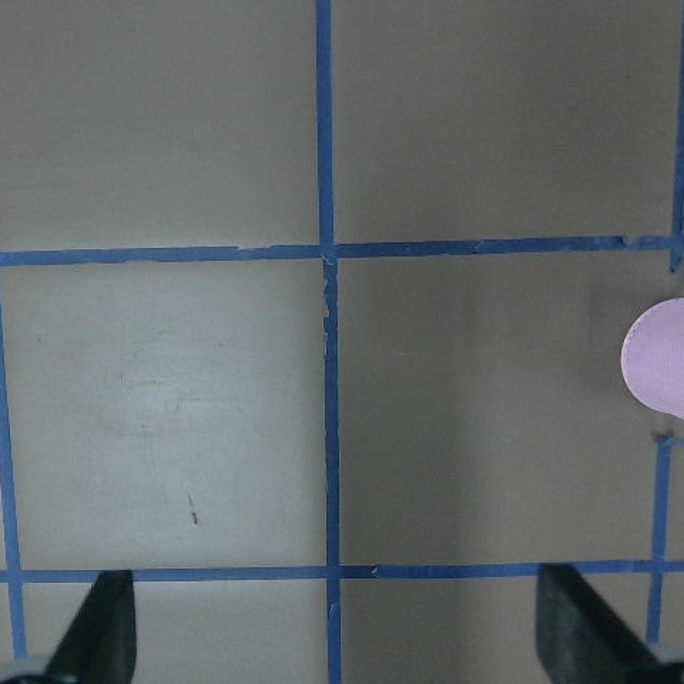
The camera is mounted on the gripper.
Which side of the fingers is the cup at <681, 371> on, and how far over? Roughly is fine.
right: 224 mm
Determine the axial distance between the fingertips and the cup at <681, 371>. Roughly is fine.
236 mm
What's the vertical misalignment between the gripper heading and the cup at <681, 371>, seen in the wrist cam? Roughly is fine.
up: 15 mm
